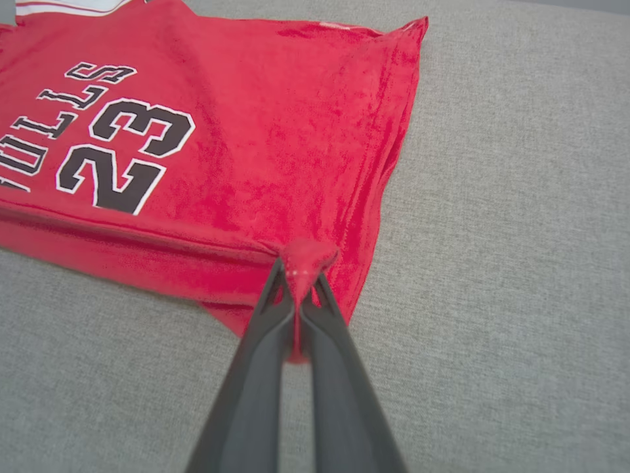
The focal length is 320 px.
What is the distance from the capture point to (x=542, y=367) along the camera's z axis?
16.4cm

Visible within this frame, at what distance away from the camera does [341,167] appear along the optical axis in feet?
0.676

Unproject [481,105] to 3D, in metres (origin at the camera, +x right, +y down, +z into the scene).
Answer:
(0.115, -0.091, 0.234)

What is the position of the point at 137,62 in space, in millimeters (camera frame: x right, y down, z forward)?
(-152, -149, 260)

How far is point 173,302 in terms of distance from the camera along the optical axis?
0.178m

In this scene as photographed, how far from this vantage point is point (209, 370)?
0.544 feet

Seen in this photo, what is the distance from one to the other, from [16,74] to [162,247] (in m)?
0.260

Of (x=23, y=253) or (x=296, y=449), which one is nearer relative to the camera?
(x=296, y=449)

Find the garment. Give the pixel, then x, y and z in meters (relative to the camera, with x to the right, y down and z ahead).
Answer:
(233, 137), at (-0.055, -0.067, 0.214)

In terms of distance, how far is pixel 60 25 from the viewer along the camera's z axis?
290 millimetres

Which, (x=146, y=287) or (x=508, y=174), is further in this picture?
(x=508, y=174)

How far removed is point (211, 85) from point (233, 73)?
0.075 feet

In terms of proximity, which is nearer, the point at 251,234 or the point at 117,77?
the point at 251,234

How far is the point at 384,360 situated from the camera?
0.545 ft

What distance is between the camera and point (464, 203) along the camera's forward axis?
199 mm

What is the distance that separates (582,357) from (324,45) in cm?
26.5

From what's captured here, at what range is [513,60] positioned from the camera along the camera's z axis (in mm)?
258

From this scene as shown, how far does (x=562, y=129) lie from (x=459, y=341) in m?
0.164
